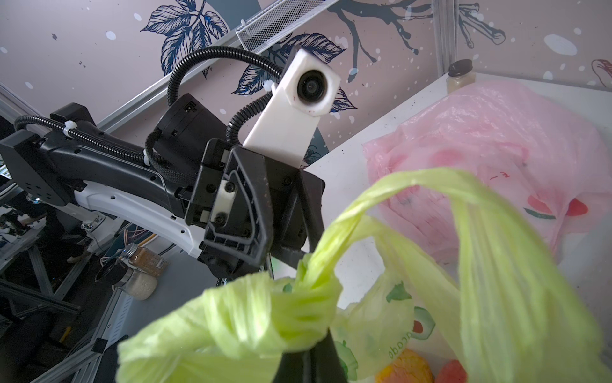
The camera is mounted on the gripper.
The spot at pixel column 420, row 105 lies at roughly 612 millimetres from the camera.
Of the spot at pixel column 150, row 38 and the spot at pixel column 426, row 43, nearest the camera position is the spot at pixel column 150, row 38.
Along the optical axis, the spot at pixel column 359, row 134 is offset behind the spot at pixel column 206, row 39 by 149 millimetres.
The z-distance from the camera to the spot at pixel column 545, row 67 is 489 millimetres.
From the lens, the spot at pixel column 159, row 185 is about 252 millimetres away.
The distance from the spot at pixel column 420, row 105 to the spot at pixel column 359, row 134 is 183 millimetres.
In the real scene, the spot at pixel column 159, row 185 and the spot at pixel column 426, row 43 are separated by 796 millimetres, point to point.
